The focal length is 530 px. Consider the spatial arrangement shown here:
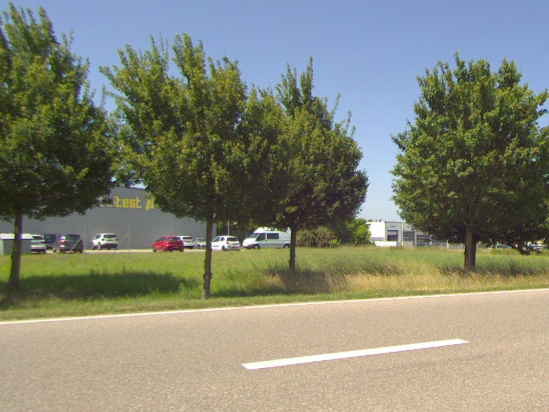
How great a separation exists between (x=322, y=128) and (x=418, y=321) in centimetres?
1404

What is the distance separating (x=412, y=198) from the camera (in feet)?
67.4

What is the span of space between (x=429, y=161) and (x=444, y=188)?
218cm

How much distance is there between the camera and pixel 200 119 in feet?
44.1

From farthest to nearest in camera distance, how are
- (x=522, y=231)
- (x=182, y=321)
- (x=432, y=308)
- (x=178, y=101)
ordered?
1. (x=522, y=231)
2. (x=178, y=101)
3. (x=432, y=308)
4. (x=182, y=321)

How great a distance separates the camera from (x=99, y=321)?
8.04 metres

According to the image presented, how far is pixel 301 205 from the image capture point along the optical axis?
2021 centimetres

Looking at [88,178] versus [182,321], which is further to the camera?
[88,178]

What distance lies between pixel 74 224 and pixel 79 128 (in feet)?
145

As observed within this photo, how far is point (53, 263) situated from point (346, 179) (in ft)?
44.4

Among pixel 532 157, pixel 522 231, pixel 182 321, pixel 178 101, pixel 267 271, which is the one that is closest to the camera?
pixel 182 321

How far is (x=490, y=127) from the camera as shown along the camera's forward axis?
17.7 m

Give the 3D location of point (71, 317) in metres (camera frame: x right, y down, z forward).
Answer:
(-2.94, 1.59, 8.20)

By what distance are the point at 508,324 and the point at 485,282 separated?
5.42m

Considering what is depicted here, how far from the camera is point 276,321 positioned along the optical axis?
306 inches

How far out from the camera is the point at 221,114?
14.1 meters

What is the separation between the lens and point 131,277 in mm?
20092

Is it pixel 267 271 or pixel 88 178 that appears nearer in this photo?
pixel 88 178

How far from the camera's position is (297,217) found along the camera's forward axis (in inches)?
864

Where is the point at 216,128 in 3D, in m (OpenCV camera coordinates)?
(-1.41, -1.88, 13.78)

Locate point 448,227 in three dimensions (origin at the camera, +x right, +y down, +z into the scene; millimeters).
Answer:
(8290, 947, 24031)

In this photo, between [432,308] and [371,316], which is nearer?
[371,316]

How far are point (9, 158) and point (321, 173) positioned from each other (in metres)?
11.0
